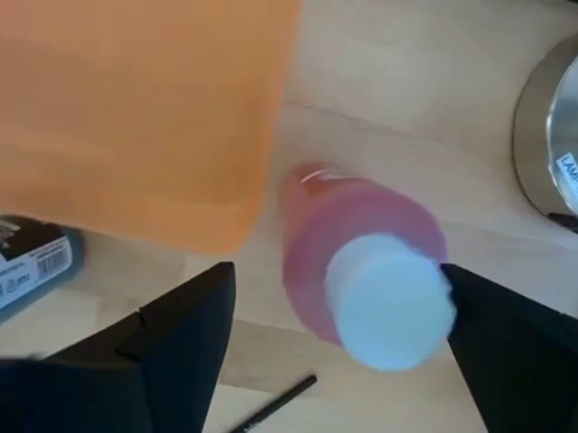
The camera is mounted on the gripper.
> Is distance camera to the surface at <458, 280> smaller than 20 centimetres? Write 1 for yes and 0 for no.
1
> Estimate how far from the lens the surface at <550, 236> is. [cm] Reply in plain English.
The camera sees the surface at <550, 236> at a depth of 25.6 centimetres.
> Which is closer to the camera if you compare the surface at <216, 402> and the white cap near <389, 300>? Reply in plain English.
In this photo, of the surface at <216, 402> and the white cap near <389, 300>, the one closer to the camera is the white cap near <389, 300>.
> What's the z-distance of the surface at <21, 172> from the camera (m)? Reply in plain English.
The surface at <21, 172> sits 0.237 metres from the camera.
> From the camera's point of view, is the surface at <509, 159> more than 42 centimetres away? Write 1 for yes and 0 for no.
0
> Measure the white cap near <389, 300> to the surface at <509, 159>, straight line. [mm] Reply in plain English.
The estimated distance from the surface at <509, 159> to the white cap near <389, 300> is 207 millimetres.
